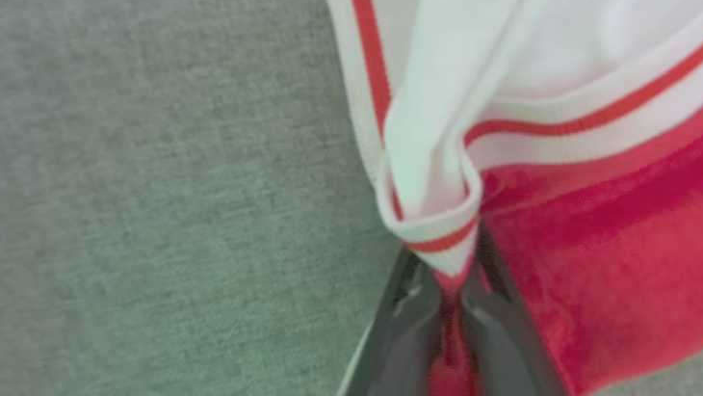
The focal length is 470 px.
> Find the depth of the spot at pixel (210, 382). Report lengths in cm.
Roughly 11.5 centimeters
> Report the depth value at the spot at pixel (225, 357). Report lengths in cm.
Roughly 11.3 centimeters
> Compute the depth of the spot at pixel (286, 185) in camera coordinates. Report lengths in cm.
Roughly 10.2 centimeters
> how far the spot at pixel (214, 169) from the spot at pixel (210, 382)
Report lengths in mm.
Roughly 48 millimeters
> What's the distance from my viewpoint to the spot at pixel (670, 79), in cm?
Roughly 8.3 centimeters
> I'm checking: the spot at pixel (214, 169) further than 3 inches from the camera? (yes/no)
Yes
